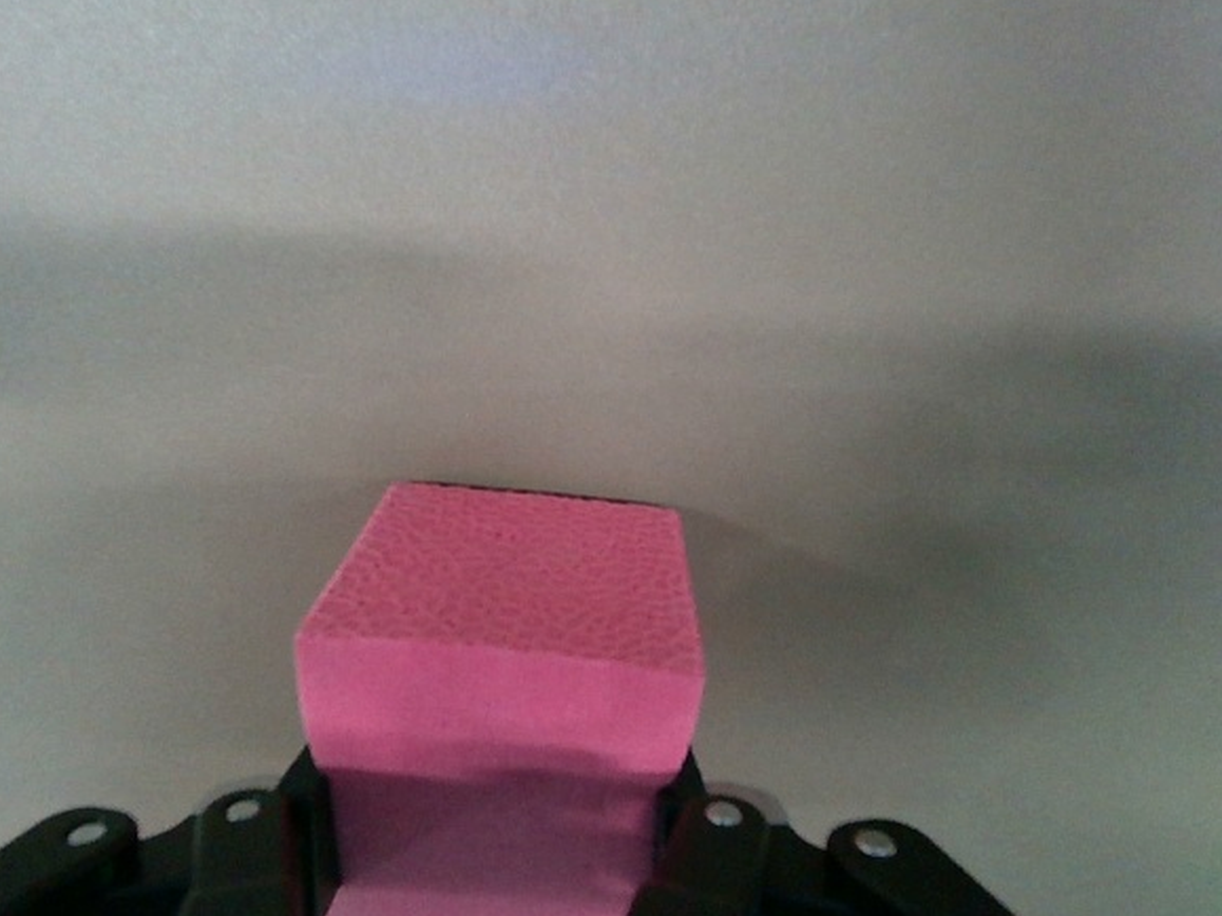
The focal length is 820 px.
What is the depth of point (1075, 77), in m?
0.141
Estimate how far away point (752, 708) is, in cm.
19.2
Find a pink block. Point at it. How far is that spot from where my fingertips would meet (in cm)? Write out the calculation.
Where the fingertips would meet: at (506, 765), depth ≈ 16.4 cm
Pink block: at (501, 674), depth ≈ 11.5 cm
Ahead = object depth - fingertip depth = 11.5 - 16.4 = -4.9 cm
Right of the fingertips ≈ 0.2 cm
Down from the fingertips ≈ -3.2 cm
Distance = sqrt(ahead^2 + right^2 + down^2) = sqrt((-4.9)^2 + 0.2^2 + (-3.2)^2) = 5.9 cm
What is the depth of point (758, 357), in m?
0.161
